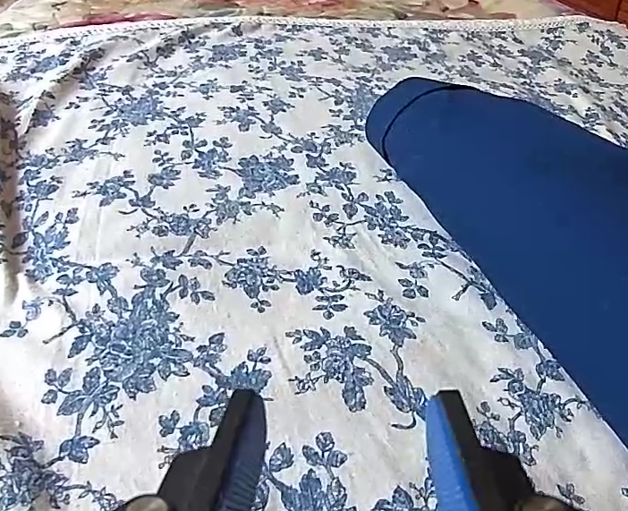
Prompt: what is distance of the flowered bedspread at (70, 242) to the camera
No need to be exact.
Response: 323 mm

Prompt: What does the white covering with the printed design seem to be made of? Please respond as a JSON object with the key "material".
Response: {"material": "fabric"}

Prompt: Between the spot at (580, 442) and the spot at (505, 94), which is further from where the shot was taken?
Response: The spot at (505, 94)

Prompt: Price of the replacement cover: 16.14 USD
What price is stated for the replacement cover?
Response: The stated price of the replacement cover is 16.14 USD.

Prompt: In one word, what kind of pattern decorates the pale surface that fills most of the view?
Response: Floral

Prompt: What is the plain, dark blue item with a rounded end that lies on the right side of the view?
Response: It appears to be a long, smooth blue object with a thin dark line near its rounded end, although its exact identity is unclear.

